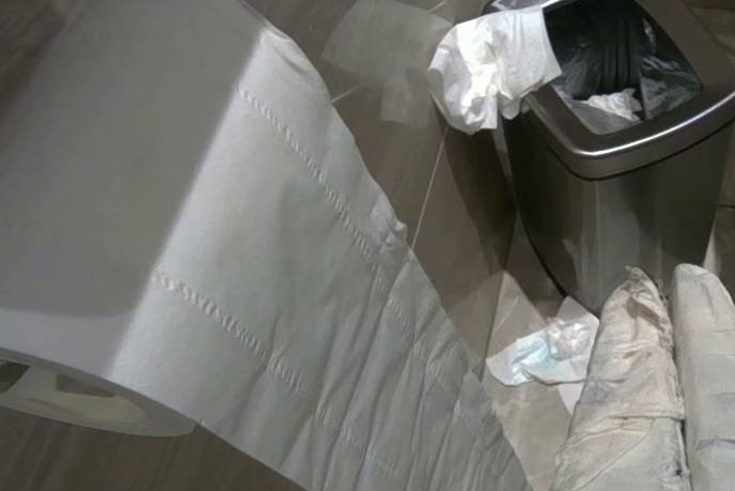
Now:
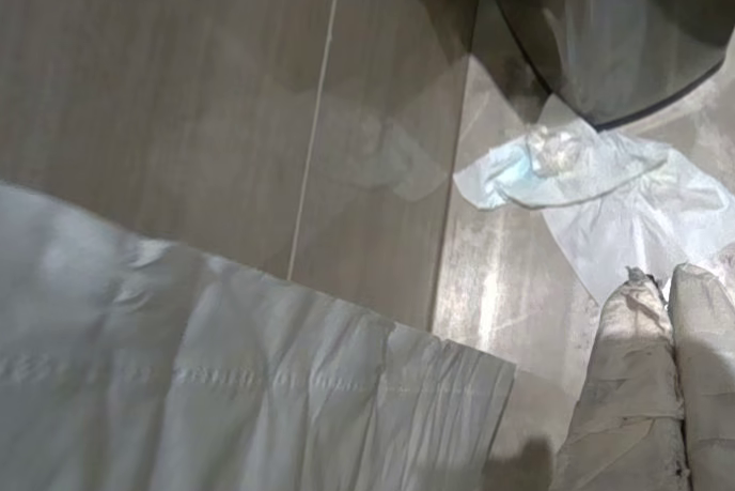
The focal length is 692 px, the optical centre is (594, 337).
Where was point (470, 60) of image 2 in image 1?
[504, 274]
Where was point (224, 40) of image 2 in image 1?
hidden
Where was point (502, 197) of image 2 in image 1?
[525, 375]
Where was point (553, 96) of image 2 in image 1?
[569, 298]
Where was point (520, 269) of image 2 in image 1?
[538, 433]
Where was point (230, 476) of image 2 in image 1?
[391, 386]
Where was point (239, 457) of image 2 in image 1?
[396, 379]
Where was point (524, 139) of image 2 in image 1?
[544, 331]
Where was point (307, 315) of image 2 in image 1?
[433, 321]
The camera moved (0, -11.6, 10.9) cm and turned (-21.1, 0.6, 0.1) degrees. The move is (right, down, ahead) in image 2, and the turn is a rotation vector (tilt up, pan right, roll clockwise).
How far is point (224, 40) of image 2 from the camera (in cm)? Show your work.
In image 1: hidden, so can't triangulate
Depth ≈ 30.3 cm
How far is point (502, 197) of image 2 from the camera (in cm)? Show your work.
In image 1: (525, 375)
Lens distortion: small
Corrected for the turn = (525, 375) rotated by (21.1, -0.6, -0.1) degrees = (514, 113)
Parallax in y = 113 - 197 = -84 px
Pixels from centre = 113 - 337 = -224 px
Depth = (focal length * move down - pixels from centre * move ahead) / parallax = (692 * (-11.6) - (-224) * 10.9) / (-84) = (-8027.2 - (-2441.6)) / (-84) = -5585.6 / (-84) = 66.5 cm
